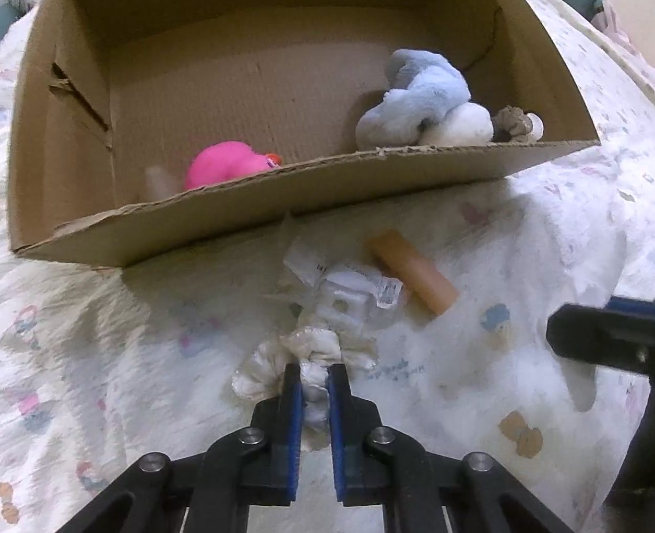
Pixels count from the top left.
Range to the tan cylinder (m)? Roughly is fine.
Roughly 0.15 meters.
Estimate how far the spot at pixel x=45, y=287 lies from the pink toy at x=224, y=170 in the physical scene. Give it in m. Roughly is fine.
approx 0.12 meters
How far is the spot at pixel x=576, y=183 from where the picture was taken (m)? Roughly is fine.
Looks like 0.22 meters.
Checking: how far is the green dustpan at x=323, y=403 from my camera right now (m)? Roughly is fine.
I can't spot any green dustpan.
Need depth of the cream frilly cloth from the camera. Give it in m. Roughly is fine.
That's 0.12 meters.
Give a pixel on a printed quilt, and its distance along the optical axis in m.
x=84, y=350, 0.12 meters
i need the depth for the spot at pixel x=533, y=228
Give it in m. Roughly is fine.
I'd say 0.18 meters.
